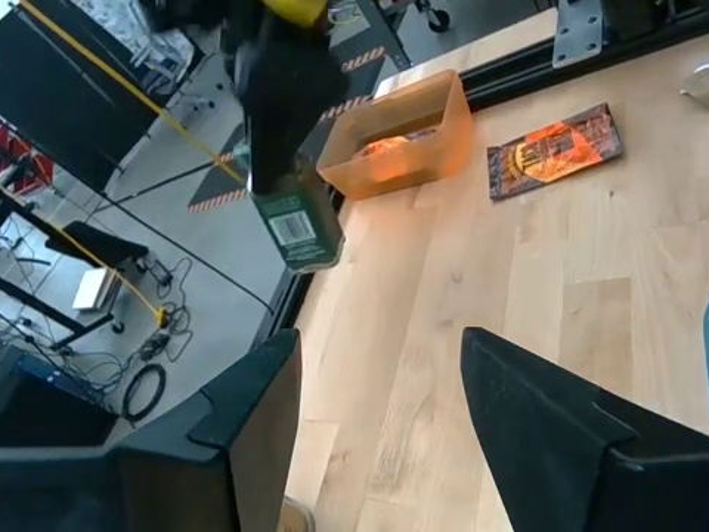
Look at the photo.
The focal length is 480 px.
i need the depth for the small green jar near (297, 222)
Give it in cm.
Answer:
That's 33.9 cm.
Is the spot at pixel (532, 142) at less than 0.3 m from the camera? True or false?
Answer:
False.
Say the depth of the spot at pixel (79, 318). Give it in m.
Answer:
Roughly 2.967 m.
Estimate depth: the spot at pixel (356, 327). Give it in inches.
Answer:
Roughly 20.0 in from the viewpoint.
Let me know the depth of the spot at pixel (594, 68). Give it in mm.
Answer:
About 540 mm.
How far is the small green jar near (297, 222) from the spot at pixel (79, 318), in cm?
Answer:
approx 316.5 cm
